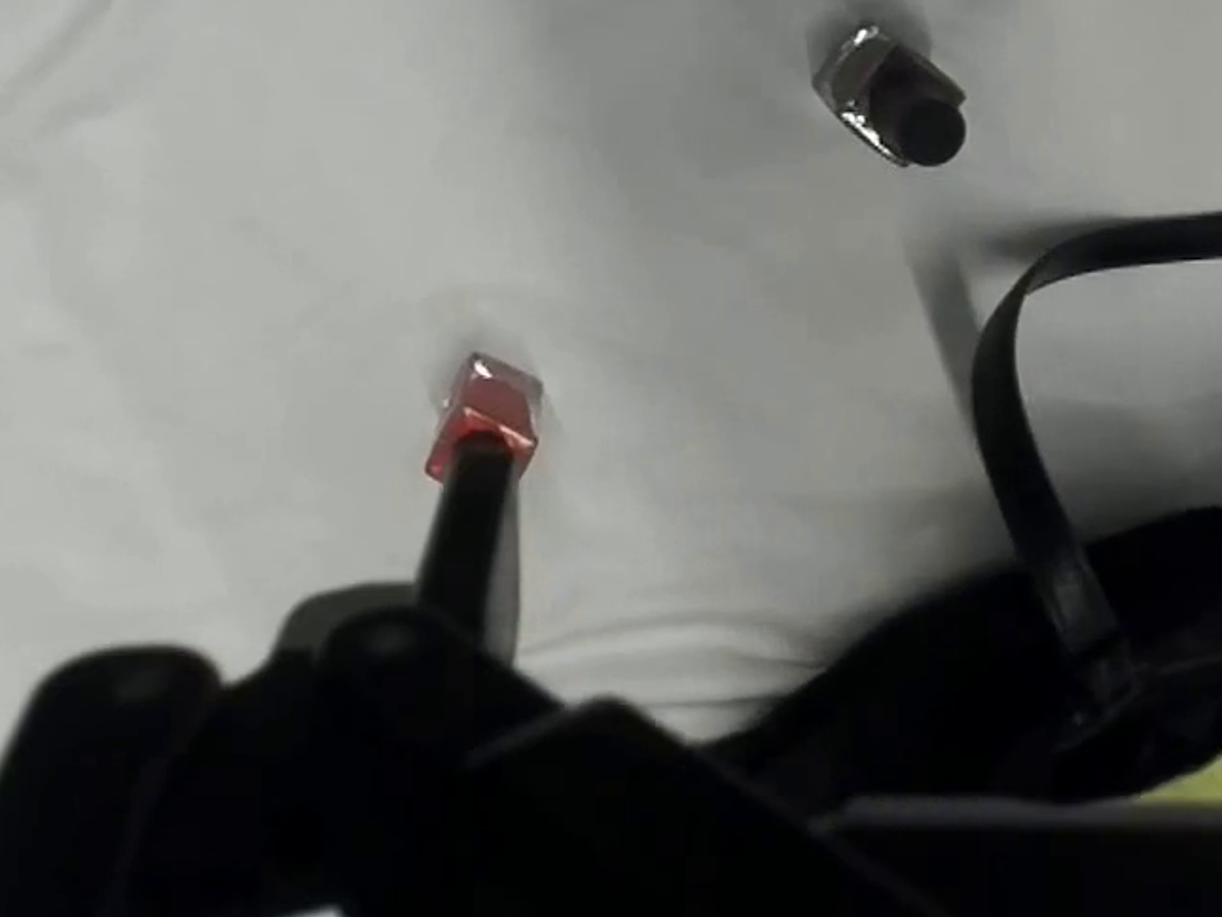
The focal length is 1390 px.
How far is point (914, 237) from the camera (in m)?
0.440
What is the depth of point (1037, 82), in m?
0.424
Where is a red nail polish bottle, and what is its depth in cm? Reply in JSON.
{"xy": [489, 412], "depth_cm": 44.5}
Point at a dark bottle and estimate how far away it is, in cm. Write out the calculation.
Position in the image: (880, 86)
Edges: (860, 141), (929, 63)
Apparent size = √((929 - 860)² + (141 - 63)²) = 104 px
True size ≈ 2.9 cm
Depth = focal length × true size / apparent size = 1390 × 2.9 / 104 = 38.8 cm
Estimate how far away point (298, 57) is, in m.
0.416
